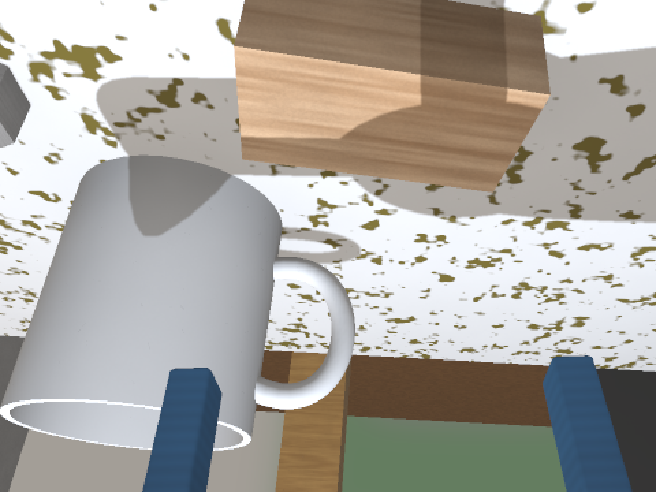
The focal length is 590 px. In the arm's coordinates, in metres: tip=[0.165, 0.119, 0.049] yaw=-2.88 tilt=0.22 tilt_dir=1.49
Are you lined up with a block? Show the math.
Block: at (390, 88)
Where the gripper would land: (392, 137)
Offset right in the image ≈ 0.000 m
Offset up in the image ≈ 0.020 m
Image right, in the arm's axes = (cos(yaw), sin(yaw)) = (cos(-2.88), sin(-2.88)) = (-0.966, -0.259)
Image up, in the arm's axes = (-sin(yaw), cos(yaw)) = (0.259, -0.966)
Move = offset right * image right + offset up * image up = 0.000 * (-0.966, -0.259) + 0.020 * (0.259, -0.966) = (0.005, -0.019) m
Goal = tip + move = (0.165, 0.119) + (0.005, -0.019) = (0.170, 0.100) m
Length of the move = sqrt(0.005^2 + (-0.019)^2) = 0.01965 m
Lined up (within 0.02 m)? 0.01965 < 0.02, so yes
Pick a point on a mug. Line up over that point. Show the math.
Mug: at (163, 306)
Where the gripper would land: (392, 137)
Offset right in the image ≈ -0.077 m
Offset up in the image ≈ -0.054 m
Image right, in the arm's axes = (cos(yaw), sin(yaw)) = (cos(-2.88), sin(-2.88)) = (-0.966, -0.259)
Image up, in the arm's axes = (-sin(yaw), cos(yaw)) = (0.259, -0.966)
Move = offset right * image right + offset up * image up = -0.077 * (-0.966, -0.259) + (-0.054) * (0.259, -0.966) = (0.060, 0.072) m
Goal = tip + move = (0.165, 0.119) + (0.060, 0.072) = (0.225, 0.191) m
Length of the move = sqrt(0.060^2 + 0.072^2) = 0.094 m
Lined up already (within 0.02 m)? 0.094 >= 0.02, so no
